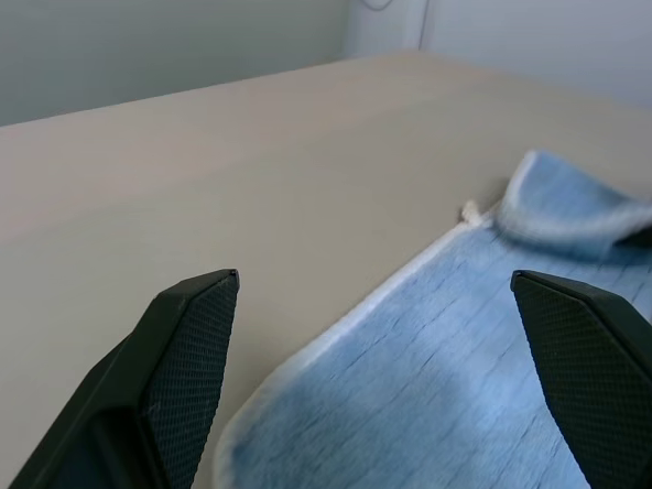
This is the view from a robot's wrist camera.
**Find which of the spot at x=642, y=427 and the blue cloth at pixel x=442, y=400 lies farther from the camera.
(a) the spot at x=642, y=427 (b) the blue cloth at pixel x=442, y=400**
b

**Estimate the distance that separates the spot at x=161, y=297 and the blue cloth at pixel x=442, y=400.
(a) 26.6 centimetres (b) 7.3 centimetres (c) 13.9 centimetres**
c

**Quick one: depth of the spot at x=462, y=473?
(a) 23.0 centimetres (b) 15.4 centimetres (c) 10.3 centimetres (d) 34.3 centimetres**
b

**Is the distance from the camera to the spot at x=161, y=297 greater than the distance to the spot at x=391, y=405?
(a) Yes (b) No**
b

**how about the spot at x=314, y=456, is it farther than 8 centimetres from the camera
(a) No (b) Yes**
b

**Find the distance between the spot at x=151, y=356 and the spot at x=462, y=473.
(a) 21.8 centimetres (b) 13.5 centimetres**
b

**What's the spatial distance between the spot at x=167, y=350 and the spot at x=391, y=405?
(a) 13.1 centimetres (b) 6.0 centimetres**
a

